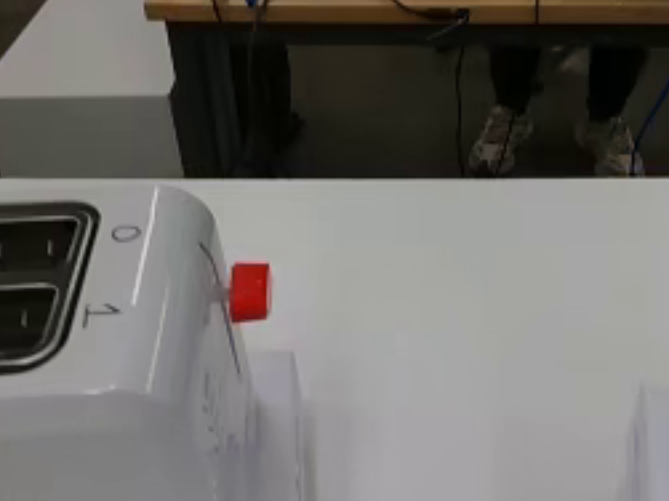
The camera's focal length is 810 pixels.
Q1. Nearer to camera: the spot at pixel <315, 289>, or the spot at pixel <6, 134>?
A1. The spot at pixel <315, 289> is the nearer one.

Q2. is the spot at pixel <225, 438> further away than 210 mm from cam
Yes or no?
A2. yes

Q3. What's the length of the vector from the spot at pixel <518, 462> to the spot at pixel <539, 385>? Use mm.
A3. Roughly 69 mm in a straight line.

